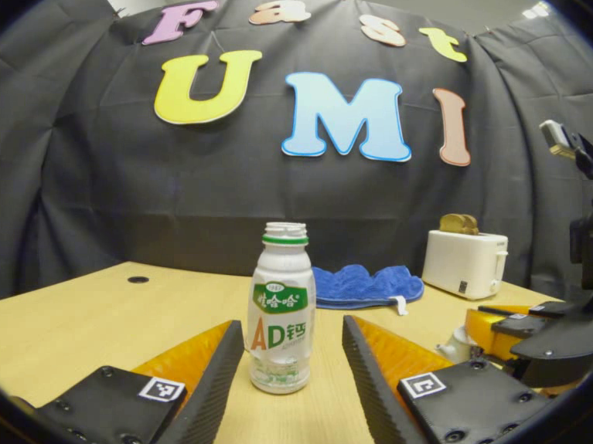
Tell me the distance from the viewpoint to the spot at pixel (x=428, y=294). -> About 21.0 inches from the camera.
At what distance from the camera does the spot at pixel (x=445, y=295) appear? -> Close to 20.2 inches.
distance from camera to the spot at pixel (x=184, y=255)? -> About 25.3 inches from the camera.
